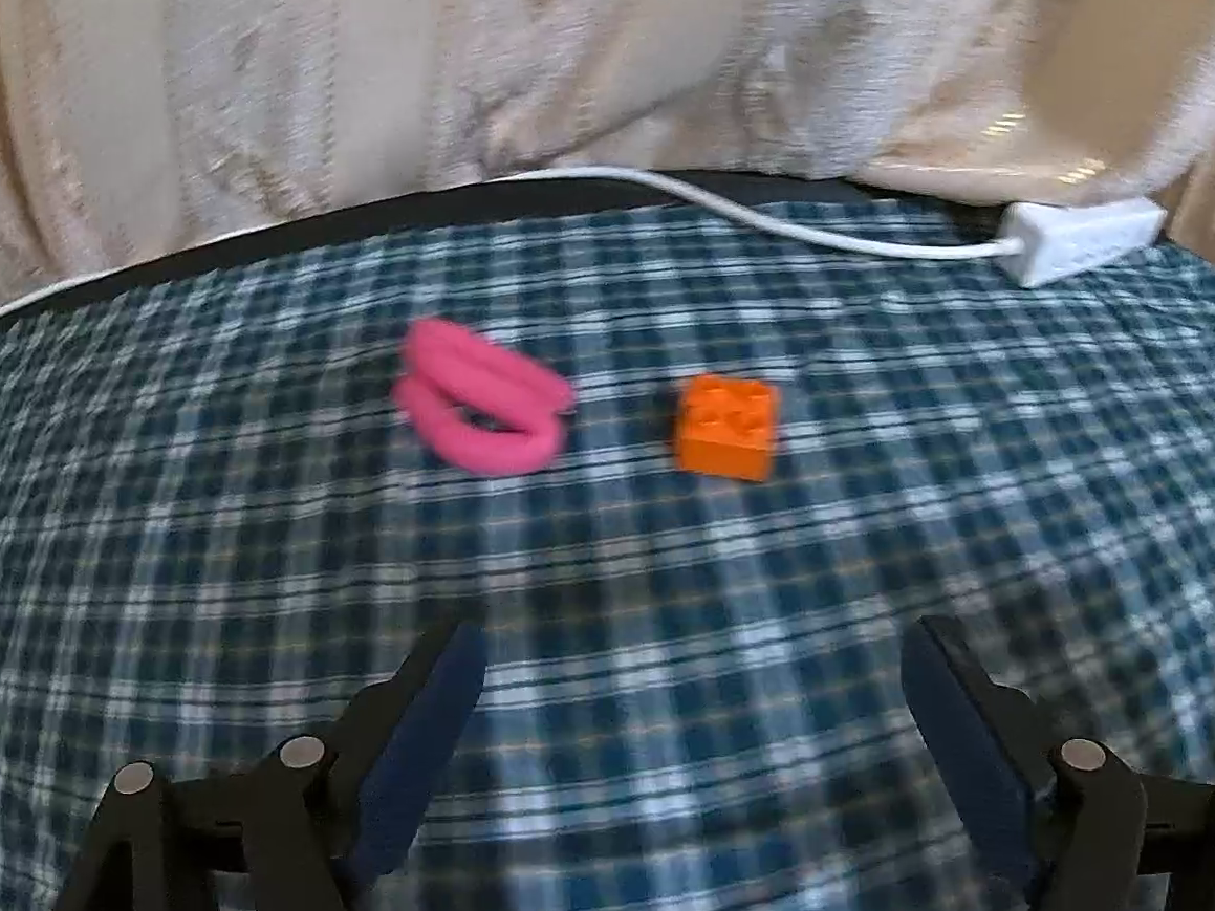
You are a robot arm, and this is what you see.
Q: What would you say the width of the orange block is? No need to be exact.
A: It measures about 0.03 m.
Q: I need the actual distance from the orange block at (724, 428) to the dropped pink curler at (451, 362), not the on-screen one. No need to be exact.
A: About 0.10 m.
Q: What's the depth to the orange block? No need to be exact.
A: About 0.22 m.
Q: Give me the range from the camera to the dropped pink curler. No need to be exact.
A: It's roughly 0.23 m from the lens.
